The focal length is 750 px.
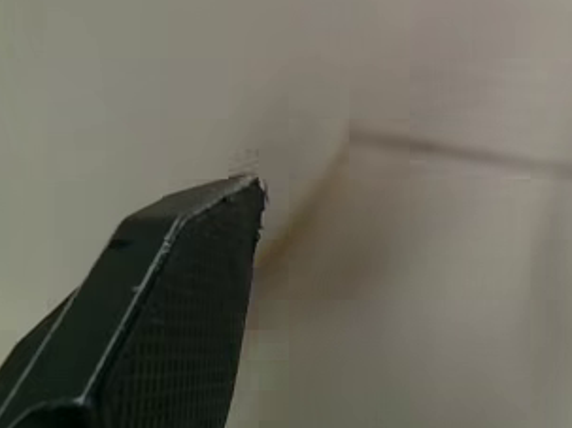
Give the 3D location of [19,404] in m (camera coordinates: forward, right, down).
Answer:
(0.062, -0.020, 0.015)

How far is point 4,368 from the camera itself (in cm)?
6.7

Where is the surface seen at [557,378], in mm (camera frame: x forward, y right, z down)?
(166, 62, 38)

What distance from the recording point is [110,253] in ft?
0.249

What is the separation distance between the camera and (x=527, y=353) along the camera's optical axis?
17.0 centimetres

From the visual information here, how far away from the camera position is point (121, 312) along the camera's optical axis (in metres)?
0.068

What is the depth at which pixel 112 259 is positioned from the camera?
0.246ft

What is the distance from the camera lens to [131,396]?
6.7 cm

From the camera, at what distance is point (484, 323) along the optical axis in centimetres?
17.6

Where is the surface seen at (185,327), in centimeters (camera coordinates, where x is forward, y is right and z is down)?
(7.7, -0.9, 1.1)

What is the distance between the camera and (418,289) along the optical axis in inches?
7.21

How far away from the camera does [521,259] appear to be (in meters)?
0.184
